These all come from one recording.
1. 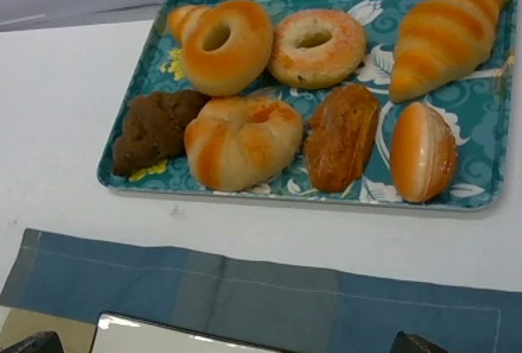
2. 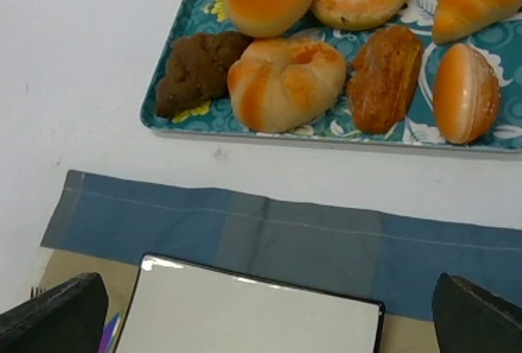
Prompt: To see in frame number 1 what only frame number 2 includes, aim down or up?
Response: Down.

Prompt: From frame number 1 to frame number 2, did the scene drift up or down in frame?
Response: Up.

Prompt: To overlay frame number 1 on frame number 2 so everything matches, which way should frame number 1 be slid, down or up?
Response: Up.

